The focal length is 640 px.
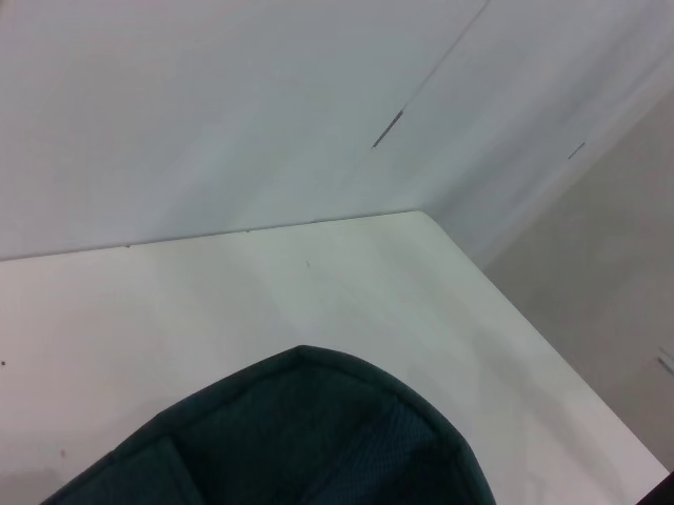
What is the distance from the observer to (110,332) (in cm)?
40.3

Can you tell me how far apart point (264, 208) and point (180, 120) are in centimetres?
18.0

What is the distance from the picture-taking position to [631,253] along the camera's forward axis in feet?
4.620

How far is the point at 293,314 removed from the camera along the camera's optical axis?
1.747 feet

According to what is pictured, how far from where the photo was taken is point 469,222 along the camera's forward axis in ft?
3.576

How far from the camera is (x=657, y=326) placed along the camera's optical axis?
4.635 feet

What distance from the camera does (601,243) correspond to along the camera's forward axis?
1438mm

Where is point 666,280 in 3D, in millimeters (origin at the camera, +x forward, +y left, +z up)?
(1383, -716, -53)

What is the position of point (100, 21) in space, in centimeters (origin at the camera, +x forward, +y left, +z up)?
(29.0, 10.3, 10.5)

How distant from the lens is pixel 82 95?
1.045 feet

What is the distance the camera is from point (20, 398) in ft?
1.107

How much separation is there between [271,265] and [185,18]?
0.272m

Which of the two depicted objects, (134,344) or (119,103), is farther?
(134,344)

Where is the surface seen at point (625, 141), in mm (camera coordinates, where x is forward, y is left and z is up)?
(1366, -621, 241)

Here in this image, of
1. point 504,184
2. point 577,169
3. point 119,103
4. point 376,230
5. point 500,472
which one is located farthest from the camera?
point 577,169

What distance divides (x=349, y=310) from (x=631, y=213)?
1.030m

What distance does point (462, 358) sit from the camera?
656mm

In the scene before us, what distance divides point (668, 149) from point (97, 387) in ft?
4.268

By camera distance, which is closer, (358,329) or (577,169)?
(358,329)

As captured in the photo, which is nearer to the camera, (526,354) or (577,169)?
(526,354)

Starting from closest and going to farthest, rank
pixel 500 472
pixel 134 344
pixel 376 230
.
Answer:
pixel 134 344 < pixel 500 472 < pixel 376 230

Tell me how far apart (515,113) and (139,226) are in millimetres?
487

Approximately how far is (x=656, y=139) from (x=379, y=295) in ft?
3.199
